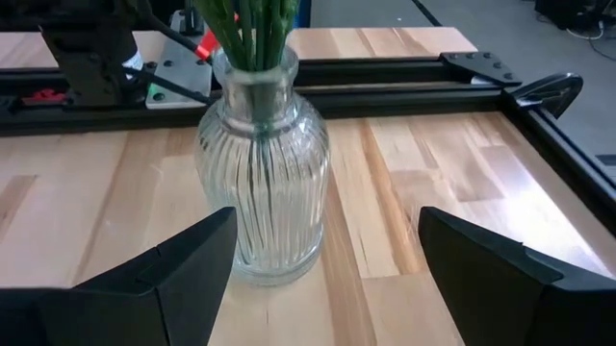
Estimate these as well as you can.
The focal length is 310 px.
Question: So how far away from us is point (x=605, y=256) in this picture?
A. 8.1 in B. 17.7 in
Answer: A

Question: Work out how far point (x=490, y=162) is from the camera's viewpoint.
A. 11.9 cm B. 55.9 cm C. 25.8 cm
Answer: C

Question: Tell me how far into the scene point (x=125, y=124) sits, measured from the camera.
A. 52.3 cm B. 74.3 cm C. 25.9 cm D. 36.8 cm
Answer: C

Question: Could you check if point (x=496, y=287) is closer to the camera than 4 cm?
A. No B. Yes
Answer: A

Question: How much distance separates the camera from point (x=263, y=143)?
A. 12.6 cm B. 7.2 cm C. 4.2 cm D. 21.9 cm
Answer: A

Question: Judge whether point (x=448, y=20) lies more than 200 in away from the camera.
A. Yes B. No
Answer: B

